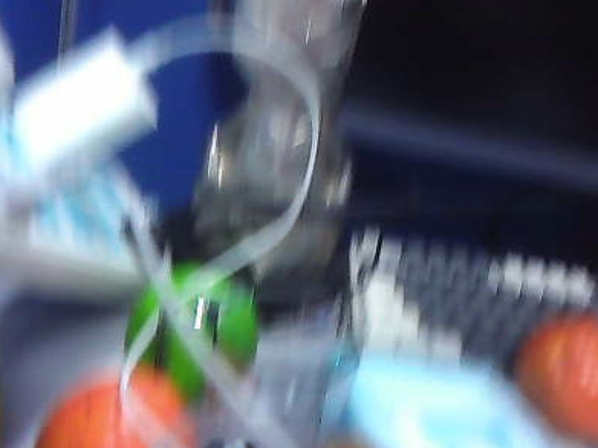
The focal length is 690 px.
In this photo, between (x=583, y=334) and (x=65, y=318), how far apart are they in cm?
35.2

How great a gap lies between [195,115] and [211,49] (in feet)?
0.203

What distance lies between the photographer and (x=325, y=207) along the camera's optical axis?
1.769 ft

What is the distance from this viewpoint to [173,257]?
52.1 centimetres

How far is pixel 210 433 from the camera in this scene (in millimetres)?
325

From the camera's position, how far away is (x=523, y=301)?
1.856ft

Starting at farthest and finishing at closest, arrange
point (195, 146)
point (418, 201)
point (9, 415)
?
1. point (195, 146)
2. point (418, 201)
3. point (9, 415)

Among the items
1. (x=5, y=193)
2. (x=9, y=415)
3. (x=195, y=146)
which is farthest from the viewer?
(x=195, y=146)

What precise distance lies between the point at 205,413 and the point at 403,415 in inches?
5.24

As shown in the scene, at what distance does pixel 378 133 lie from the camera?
462 millimetres

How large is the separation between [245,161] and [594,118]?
0.244 m

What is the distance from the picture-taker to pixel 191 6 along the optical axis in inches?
21.93

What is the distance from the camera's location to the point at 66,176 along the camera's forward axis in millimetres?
372

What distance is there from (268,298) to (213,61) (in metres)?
0.200

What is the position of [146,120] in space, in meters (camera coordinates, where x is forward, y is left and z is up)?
(0.398, 0.089, 0.060)

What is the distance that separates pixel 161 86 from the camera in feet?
1.903

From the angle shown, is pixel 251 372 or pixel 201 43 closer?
pixel 251 372

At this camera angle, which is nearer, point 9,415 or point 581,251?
point 9,415

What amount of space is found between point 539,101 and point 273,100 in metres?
0.181

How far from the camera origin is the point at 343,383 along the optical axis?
0.448 metres

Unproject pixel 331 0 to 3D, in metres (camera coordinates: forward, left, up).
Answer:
(0.480, -0.023, 0.158)

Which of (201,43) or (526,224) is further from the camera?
(526,224)

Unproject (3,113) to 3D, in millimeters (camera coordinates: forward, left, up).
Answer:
(353, 151, 56)
